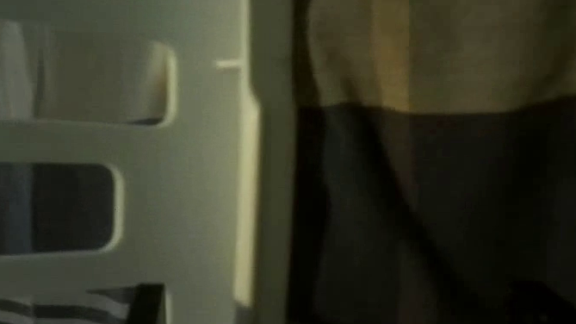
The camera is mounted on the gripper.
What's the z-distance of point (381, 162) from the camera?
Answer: 16.0 centimetres
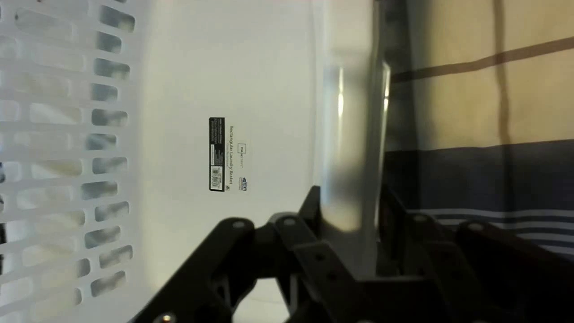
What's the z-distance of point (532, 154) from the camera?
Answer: 29.4 centimetres
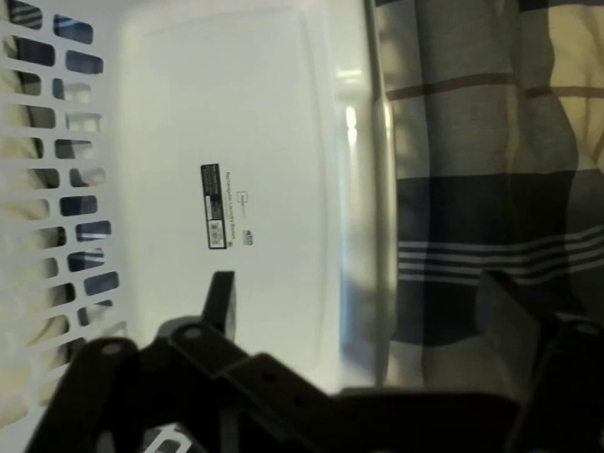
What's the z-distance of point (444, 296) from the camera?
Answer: 45.5 centimetres
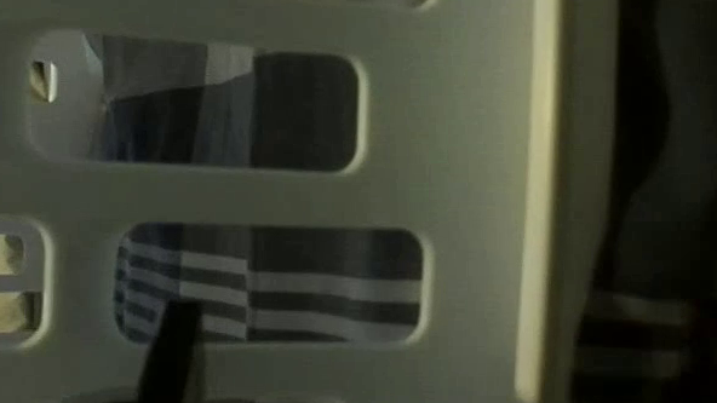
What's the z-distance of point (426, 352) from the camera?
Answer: 18.0 centimetres
